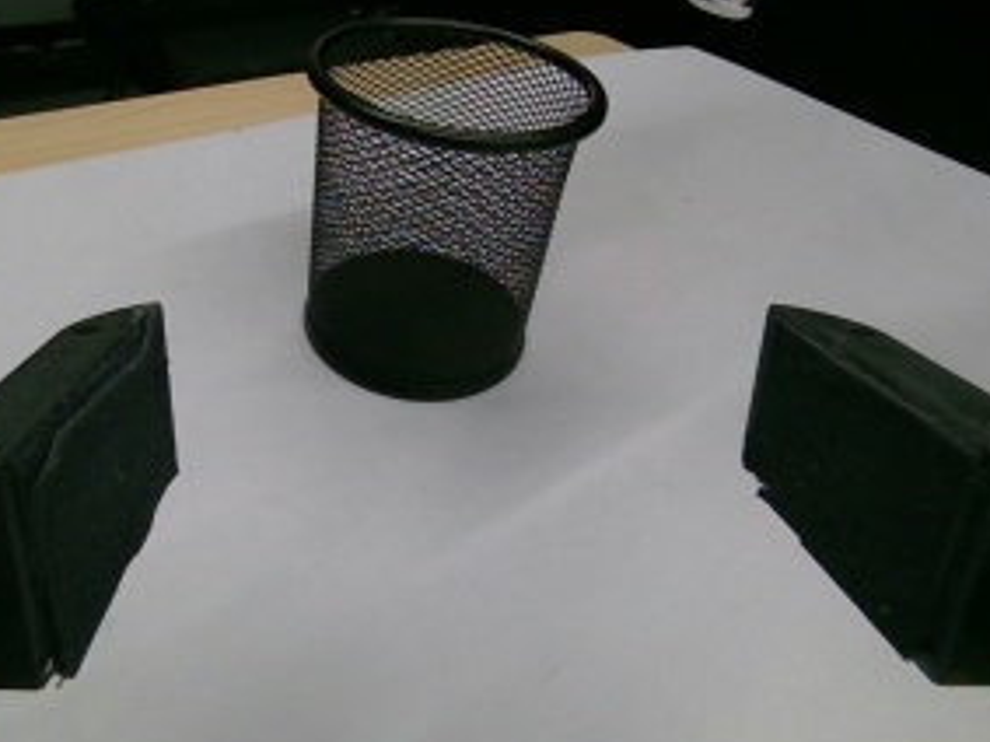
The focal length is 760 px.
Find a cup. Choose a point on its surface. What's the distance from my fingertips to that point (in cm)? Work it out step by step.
Where the fingertips would meet: at (480, 360), depth ≈ 11.2 cm
Cup: at (453, 204), depth ≈ 21.1 cm
Forward = object depth - fingertip depth = 21.1 - 11.2 = 9.9 cm
Right of the fingertips ≈ 0.1 cm
Down from the fingertips ≈ -4.2 cm
Straight-line distance = √(forward² + right² + down²) = √(9.9² + 0.1² + (-4.2)²) = 10.8 cm
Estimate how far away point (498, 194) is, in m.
0.210
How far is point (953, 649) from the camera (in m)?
0.074
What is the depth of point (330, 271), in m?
0.247
